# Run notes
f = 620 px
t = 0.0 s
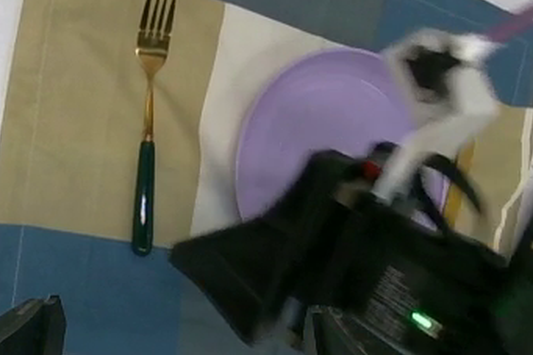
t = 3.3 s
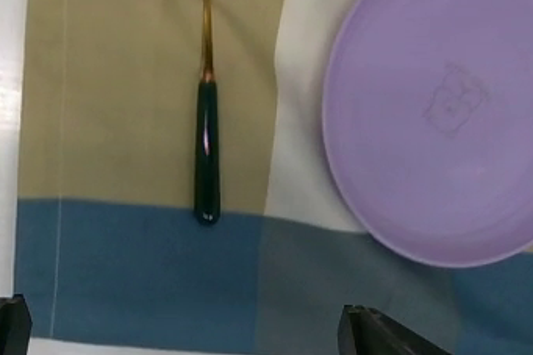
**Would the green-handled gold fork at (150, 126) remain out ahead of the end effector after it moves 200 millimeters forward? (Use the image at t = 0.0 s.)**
yes

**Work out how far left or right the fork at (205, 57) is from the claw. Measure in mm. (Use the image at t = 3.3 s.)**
4 millimeters to the right

